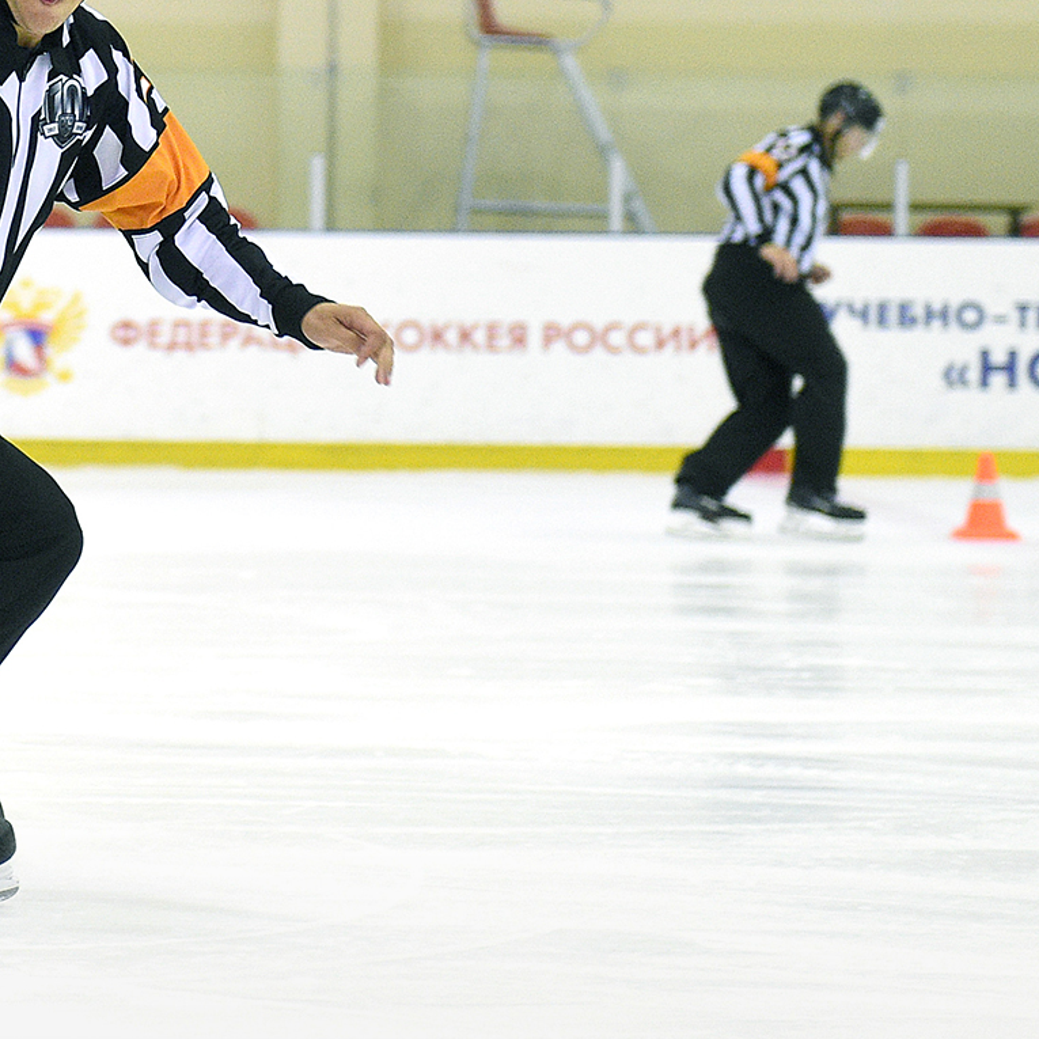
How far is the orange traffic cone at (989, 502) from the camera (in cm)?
1357.0
